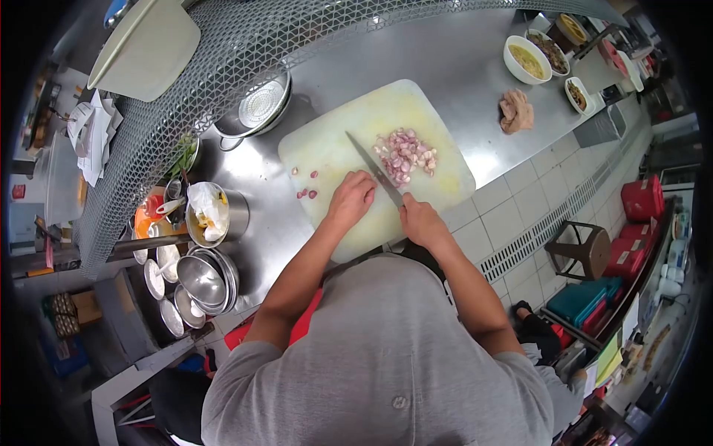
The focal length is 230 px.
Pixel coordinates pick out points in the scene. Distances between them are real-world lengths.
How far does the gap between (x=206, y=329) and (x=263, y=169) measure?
1.60 metres

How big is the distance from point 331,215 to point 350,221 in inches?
1.54

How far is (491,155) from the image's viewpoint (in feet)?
1.68

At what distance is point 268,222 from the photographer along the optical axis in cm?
55.5

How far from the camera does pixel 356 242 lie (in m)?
0.51

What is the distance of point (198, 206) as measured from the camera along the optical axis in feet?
1.51

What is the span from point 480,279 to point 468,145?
34.8 cm

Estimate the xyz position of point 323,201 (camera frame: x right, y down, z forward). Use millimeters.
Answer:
(-85, -43, 510)

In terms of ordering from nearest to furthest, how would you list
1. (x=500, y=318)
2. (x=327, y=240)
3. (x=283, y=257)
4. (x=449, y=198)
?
(x=500, y=318) < (x=327, y=240) < (x=449, y=198) < (x=283, y=257)

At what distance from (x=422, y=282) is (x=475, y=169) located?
0.34m

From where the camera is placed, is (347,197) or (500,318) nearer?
(500,318)

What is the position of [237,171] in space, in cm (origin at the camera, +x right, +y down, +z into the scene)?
(-34.3, -13.6, 56.2)

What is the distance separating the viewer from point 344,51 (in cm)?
53.2

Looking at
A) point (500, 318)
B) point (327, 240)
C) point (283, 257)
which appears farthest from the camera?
point (283, 257)

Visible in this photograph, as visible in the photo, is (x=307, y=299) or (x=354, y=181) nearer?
(x=307, y=299)

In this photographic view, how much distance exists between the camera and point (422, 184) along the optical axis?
500 mm

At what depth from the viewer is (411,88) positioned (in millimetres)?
502

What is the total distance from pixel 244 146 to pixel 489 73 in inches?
29.79

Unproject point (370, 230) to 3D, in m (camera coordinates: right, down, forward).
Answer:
(0.021, 0.023, 0.502)

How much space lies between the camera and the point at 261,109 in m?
0.51

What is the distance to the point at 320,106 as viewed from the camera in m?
0.54

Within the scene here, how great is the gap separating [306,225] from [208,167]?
1.196ft

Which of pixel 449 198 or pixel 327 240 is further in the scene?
pixel 449 198
